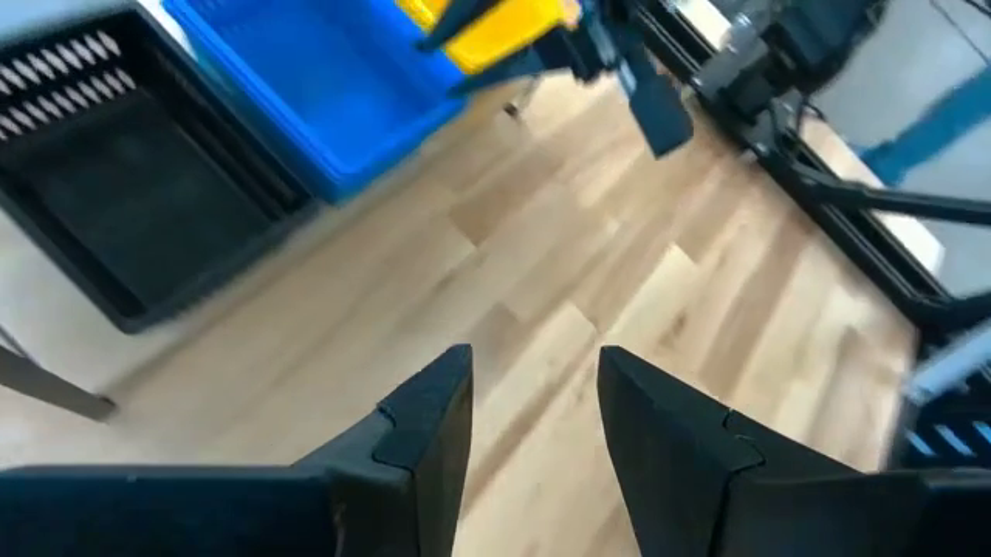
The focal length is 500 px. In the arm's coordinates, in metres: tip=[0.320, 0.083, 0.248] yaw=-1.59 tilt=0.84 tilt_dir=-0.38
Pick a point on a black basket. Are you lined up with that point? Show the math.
Black basket: at (107, 184)
Spot straight below the gripper: (370, 463)
Error right in the image: about -0.183 m
Error up in the image: about 0.156 m
Image right, in the arm's axes = (cos(yaw), sin(yaw)) = (cos(-1.59), sin(-1.59)) = (-0.019, -1.000)
Image up, in the arm's axes = (-sin(yaw), cos(yaw)) = (1.000, -0.019)
Move = error right * image right + error up * image up = -0.183 * (-0.019, -1.000) + 0.156 * (1.000, -0.019) = (0.159, 0.180) m
Target = tip + move = (0.320, 0.083) + (0.159, 0.180) = (0.479, 0.263) m
Length of the move = sqrt(0.159^2 + 0.180^2) = 0.240 m
Lined up (within 0.02 m)? 0.240 >= 0.02, so no
